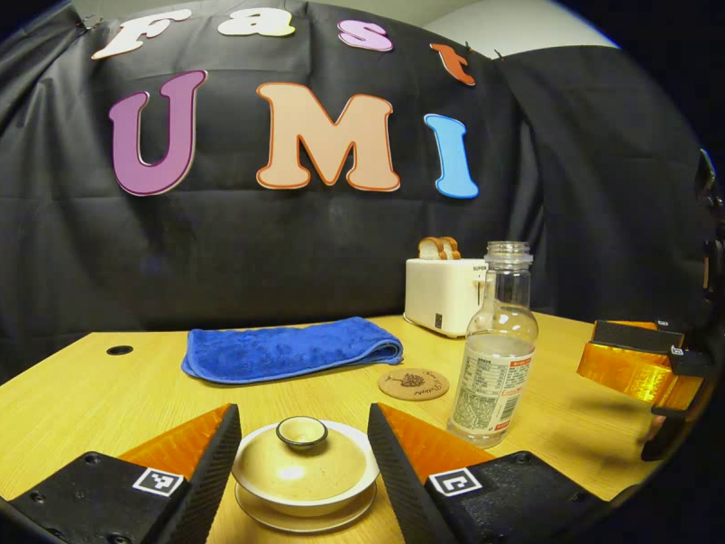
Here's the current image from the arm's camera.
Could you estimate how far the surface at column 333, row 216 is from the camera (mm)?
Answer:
Somewhere near 647 mm.
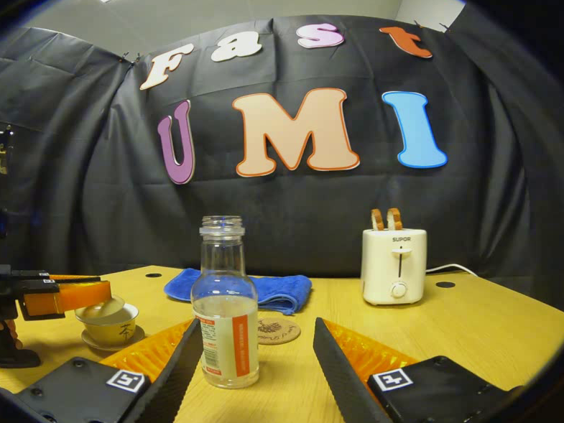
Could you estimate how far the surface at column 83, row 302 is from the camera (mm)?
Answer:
Somewhere near 176 mm.
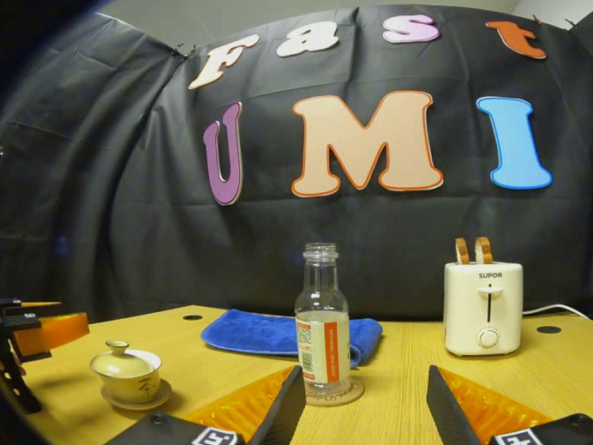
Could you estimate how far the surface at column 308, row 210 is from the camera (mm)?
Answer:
Somewhere near 700 mm.
